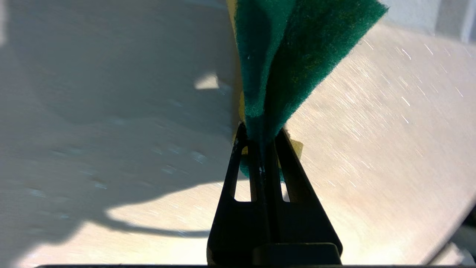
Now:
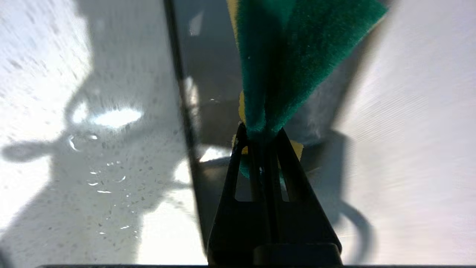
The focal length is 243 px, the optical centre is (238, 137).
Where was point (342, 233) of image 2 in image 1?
[187, 222]
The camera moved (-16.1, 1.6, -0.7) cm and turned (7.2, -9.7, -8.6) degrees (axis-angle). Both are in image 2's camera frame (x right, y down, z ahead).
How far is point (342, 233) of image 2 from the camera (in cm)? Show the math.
Same point in image 1: (187, 222)
Lens distortion: small
Without the rotation = (187, 222) rotated by (-7.2, 9.7, 8.6) degrees = (213, 249)
Disparity in x = 213 - 342 = -129 px
Pixels from centre = 213 - 238 = -25 px
Depth = (focal length × move right - pixels from centre × move ahead) / disparity = (243 × (-16.1) - (-25) × (-0.7)) / (-129) = (-3912.3 - 17.5) / (-129) = -3929.8 / (-129) = 30.5 cm
